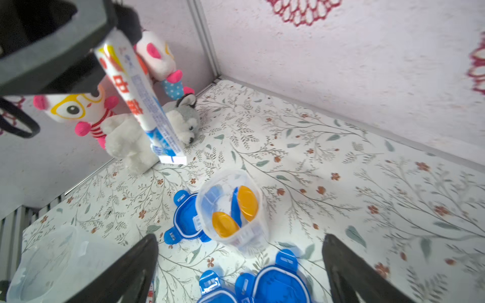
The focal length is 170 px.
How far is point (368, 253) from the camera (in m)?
0.249
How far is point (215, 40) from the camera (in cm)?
62.6
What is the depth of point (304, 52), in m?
0.418
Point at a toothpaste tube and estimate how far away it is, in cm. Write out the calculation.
Position in the image: (115, 54)
Edge pixels: (129, 108), (154, 93)
Size in pixels = √((154 - 129)² + (108 - 93)²) = 29 px
Physical size ≈ 1.8 cm
Distance = focal length × physical size / size in pixels = 170 × 1.8 / 29 = 10.6 cm
